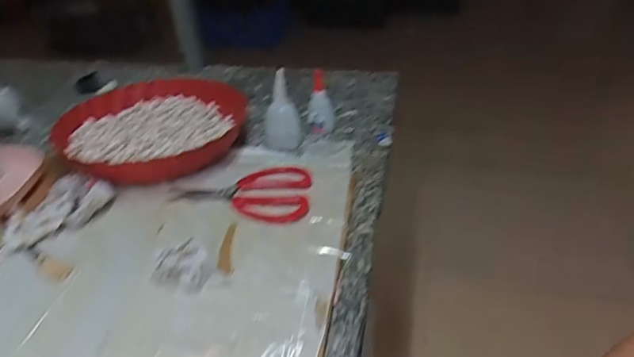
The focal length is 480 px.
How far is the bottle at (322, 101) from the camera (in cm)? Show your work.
Opposite edges: (321, 69), (321, 132)
Physical size parallel to the image plane ≈ 8.4 cm
Size in pixels = 132 - 69 = 63 px
Depth = focal length × physical size / size in pixels = 480 × 8.4 / 63 = 64.0 cm
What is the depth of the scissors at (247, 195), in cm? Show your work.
Opposite edges: (171, 188), (310, 187)
Physical size parallel to the image plane ≈ 16.2 cm
Size in pixels = √((310 - 171)² + (188 - 187)²) = 139 px
Depth = focal length × physical size / size in pixels = 480 × 16.2 / 139 = 55.9 cm
